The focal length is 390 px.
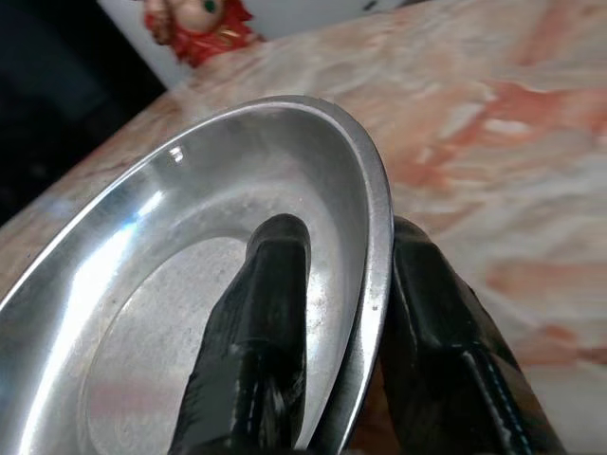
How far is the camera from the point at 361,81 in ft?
1.063

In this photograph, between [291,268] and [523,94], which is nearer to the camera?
[291,268]

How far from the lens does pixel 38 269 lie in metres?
0.186

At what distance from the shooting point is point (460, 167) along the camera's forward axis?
0.198 m

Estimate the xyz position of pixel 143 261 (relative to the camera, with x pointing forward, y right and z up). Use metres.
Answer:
(0.196, -0.083, -0.020)

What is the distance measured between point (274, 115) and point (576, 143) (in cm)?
13.8

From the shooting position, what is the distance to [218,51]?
941mm

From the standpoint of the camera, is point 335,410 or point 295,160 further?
point 295,160

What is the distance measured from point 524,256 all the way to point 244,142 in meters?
0.127

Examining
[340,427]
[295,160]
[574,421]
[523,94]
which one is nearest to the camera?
[340,427]

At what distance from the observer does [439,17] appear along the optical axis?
0.337 m

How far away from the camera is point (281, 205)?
16.1 cm

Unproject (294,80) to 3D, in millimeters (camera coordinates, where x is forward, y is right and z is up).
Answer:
(408, -9, 152)

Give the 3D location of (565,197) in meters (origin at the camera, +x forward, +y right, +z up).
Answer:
(0.157, 0.109, 0.010)

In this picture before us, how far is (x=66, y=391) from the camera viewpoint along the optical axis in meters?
0.164

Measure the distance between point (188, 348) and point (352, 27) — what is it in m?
0.418

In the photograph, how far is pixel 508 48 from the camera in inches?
9.78

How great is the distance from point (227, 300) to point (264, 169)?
0.361ft

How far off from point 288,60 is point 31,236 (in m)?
0.427

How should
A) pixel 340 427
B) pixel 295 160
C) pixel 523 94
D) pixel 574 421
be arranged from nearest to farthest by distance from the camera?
pixel 340 427 < pixel 574 421 < pixel 295 160 < pixel 523 94

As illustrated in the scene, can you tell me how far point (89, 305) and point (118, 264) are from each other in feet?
0.078

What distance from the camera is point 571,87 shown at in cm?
19.8
